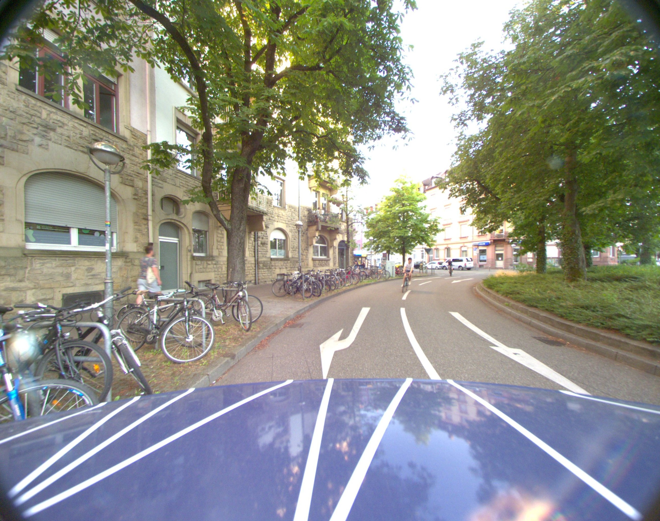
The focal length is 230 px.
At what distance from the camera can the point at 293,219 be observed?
17.0 meters

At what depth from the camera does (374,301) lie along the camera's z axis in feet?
31.5

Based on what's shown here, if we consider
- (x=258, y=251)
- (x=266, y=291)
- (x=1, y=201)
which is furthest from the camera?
(x=258, y=251)

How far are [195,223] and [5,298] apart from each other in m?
6.03

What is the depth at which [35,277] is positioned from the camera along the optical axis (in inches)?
210

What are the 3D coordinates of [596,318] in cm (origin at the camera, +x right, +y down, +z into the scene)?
(555, 115, 486)

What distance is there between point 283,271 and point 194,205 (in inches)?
396

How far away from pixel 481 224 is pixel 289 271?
13110mm

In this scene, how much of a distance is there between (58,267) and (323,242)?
1767 cm

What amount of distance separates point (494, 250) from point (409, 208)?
20827mm

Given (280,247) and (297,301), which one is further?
(280,247)

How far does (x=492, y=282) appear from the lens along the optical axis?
37.7 feet

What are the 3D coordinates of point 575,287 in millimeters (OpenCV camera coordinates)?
(8881, 888, 8424)

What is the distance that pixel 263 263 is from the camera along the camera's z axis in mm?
14371

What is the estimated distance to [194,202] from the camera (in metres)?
6.29

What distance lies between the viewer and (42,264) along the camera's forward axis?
214 inches

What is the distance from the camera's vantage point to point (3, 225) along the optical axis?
16.1ft

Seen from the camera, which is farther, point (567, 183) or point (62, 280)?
point (567, 183)

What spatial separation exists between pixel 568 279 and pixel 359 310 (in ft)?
27.5

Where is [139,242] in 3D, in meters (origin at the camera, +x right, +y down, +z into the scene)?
(-6.37, -0.68, 7.71)

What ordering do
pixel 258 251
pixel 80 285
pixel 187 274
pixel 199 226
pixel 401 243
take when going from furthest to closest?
1. pixel 401 243
2. pixel 258 251
3. pixel 199 226
4. pixel 187 274
5. pixel 80 285

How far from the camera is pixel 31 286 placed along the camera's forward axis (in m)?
5.27
